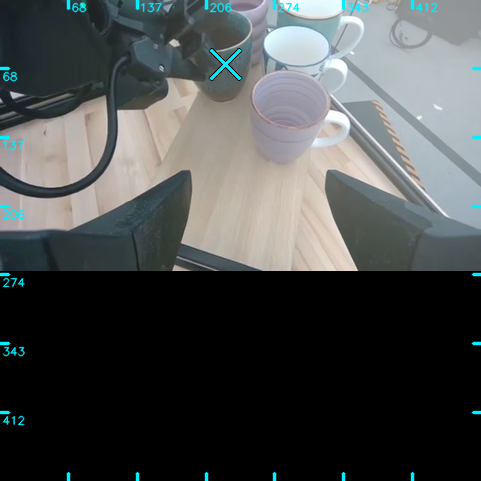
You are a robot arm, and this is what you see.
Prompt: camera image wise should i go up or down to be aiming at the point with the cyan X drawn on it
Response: up

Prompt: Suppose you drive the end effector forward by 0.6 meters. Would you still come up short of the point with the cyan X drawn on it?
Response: No

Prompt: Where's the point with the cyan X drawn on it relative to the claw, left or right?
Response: left

